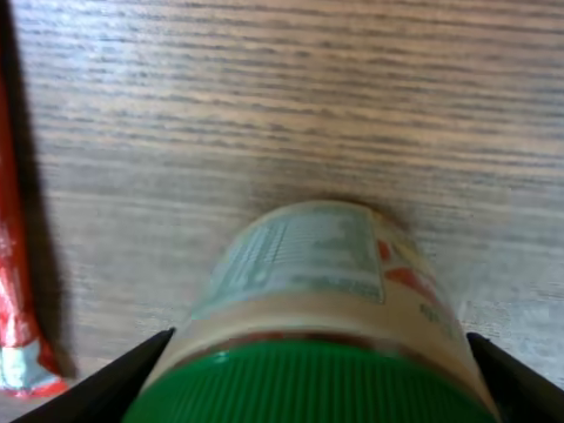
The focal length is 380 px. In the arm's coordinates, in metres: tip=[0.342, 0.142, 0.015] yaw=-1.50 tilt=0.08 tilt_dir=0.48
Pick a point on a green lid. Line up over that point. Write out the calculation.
Green lid: pixel (311, 385)
Spot straight below the gripper: (322, 288)
Gap right in the picture ≈ 0.001 m
Gap up in the picture ≈ 0.025 m (measured parallel to the ground, though from here the point appears below the landing spot)
Picture right, in the arm's axes = (cos(yaw), sin(yaw)) = (cos(-1.50), sin(-1.50)) = (0.071, -0.997)
Picture up, in the arm's axes = (-sin(yaw), cos(yaw)) = (0.997, 0.071)
Move = gap right · picture right + gap up · picture up = 0.001 · (0.071, -0.997) + 0.025 · (0.997, 0.071) = (0.025, 0.001) m
Goal = tip + move = (0.342, 0.142) + (0.025, 0.001) = (0.367, 0.143) m
Distance to move = √(0.025² + 0.001²) = 0.025 m
Lined up to begin with (within 0.02 m)? 0.025 ≥ 0.02, so no
